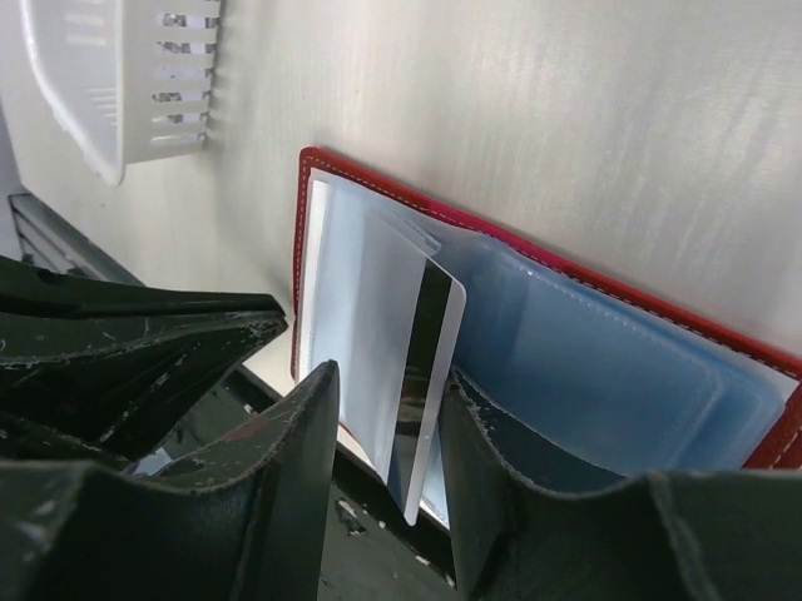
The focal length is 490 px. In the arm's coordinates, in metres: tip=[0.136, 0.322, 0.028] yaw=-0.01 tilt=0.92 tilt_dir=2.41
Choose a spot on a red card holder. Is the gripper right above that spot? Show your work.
Red card holder: at (781, 447)
Spot straight below the gripper: (390, 370)
Offset right in the image ≈ 0.093 m
Offset up in the image ≈ 0.009 m (as if seen from straight overhead; perspective puts the point's pixel below the landing spot)
Image right, in the arm's axes = (cos(yaw), sin(yaw)) = (cos(-0.01), sin(-0.01)) = (1.000, -0.010)
Image up, in the arm's axes = (-sin(yaw), cos(yaw)) = (0.010, 1.000)
Move = offset right · image right + offset up · image up = 0.093 · (1.000, -0.010) + 0.009 · (0.010, 1.000) = (0.093, 0.008) m
New position = tip + move = (0.136, 0.322) + (0.093, 0.008) = (0.229, 0.330) m
Distance to move = √(0.093² + 0.008²) = 0.093 m
Lined up (within 0.02 m)? 0.093 ≥ 0.02, so no
